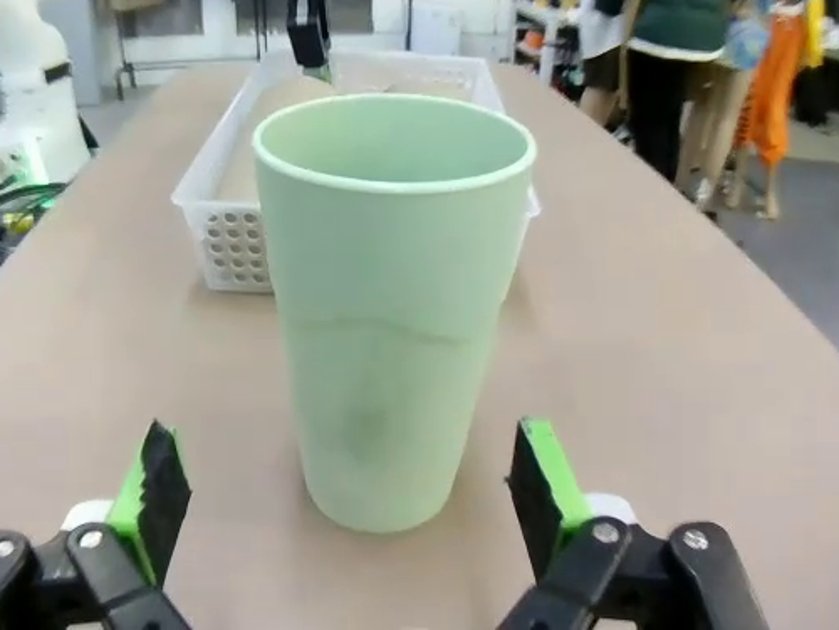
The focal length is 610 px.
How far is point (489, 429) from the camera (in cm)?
28.4
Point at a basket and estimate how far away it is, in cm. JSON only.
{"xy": [227, 227], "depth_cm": 35.0}
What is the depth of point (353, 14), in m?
4.01
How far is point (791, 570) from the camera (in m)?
0.19
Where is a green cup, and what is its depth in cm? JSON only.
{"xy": [395, 194], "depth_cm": 14.1}
